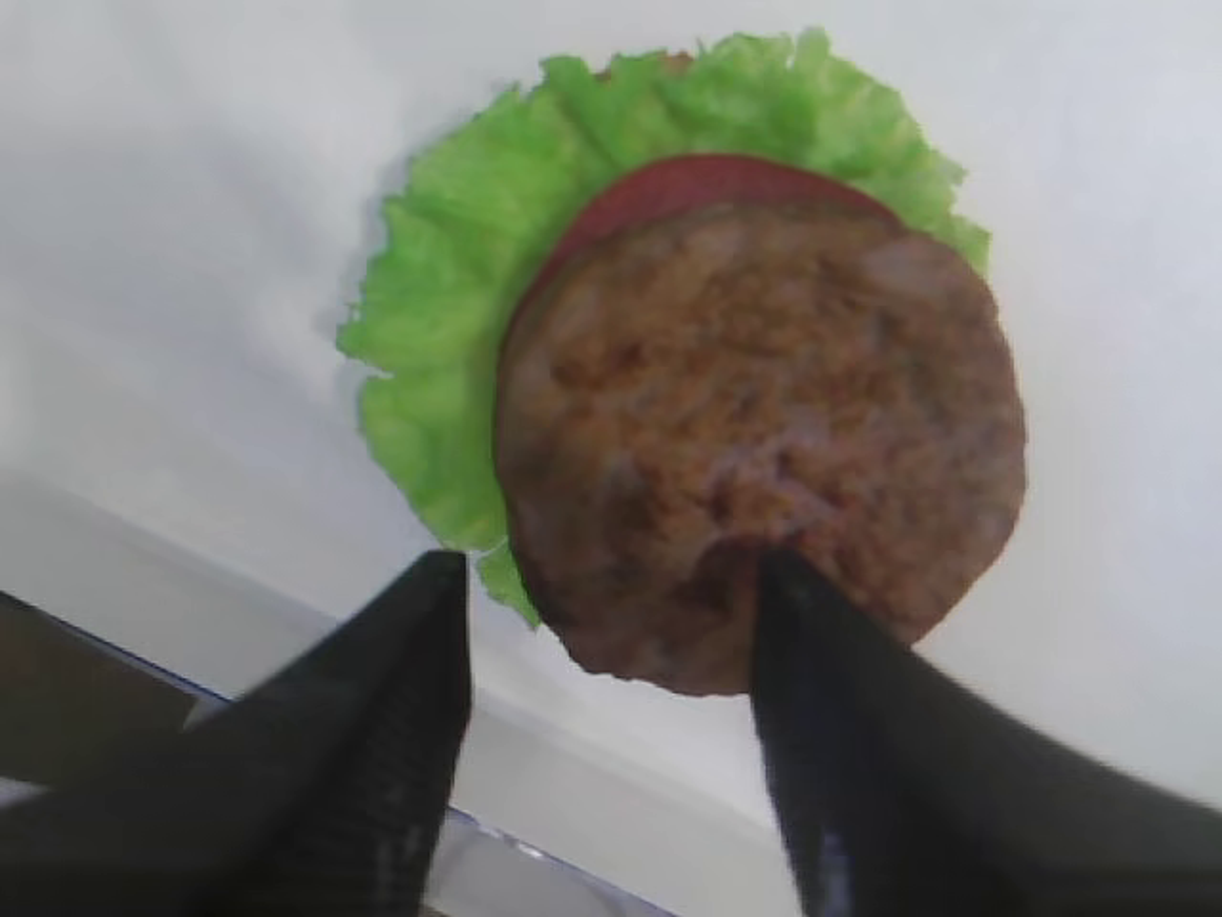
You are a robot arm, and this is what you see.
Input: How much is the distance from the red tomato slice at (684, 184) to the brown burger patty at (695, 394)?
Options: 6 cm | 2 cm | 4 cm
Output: 4 cm
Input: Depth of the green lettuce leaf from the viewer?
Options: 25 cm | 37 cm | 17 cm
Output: 17 cm
